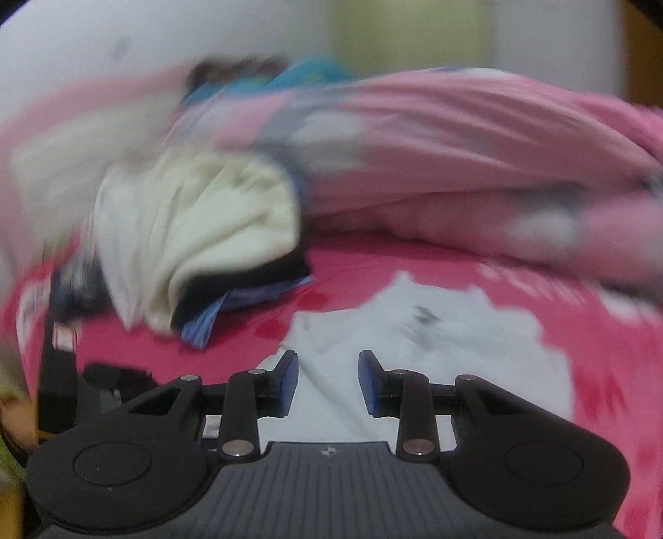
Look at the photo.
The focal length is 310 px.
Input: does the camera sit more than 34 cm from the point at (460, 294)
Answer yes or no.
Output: Yes.
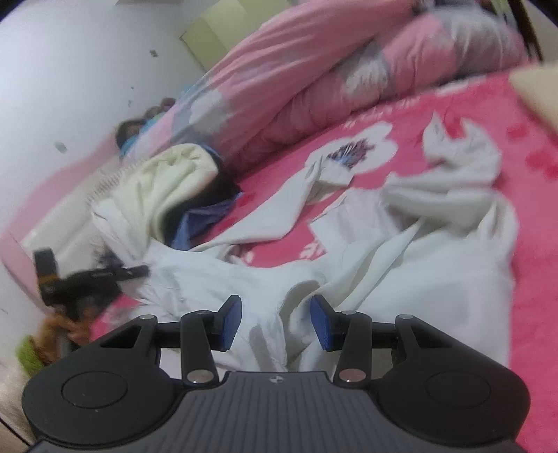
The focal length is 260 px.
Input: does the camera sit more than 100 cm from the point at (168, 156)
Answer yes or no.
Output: No.
